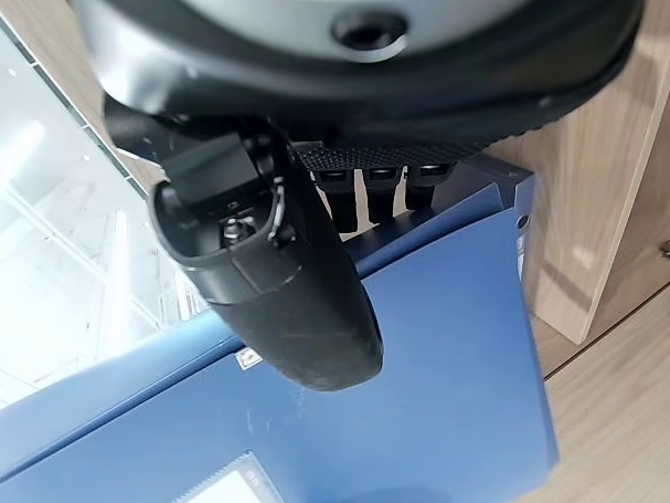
closer to camera: point [121, 475] or point [317, 352]?
Answer:
Point [317, 352]
How far from the camera would you say point [523, 153] is (cm)?
Answer:
48.2 centimetres
Find out if point [509, 369] is farther than 10 centimetres from the camera
Return a boolean.
Answer:
True
Relative to the camera, is point [364, 379] nearer than point [434, 83]? Return a boolean.
Answer:
False
